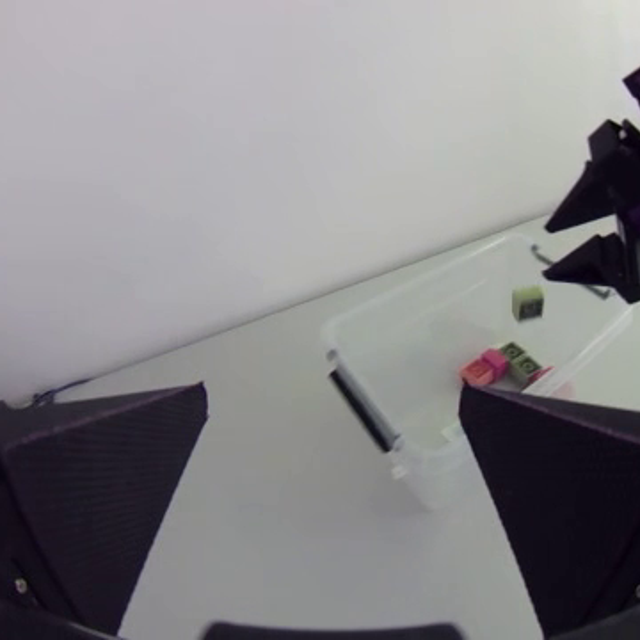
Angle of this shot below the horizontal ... 39°
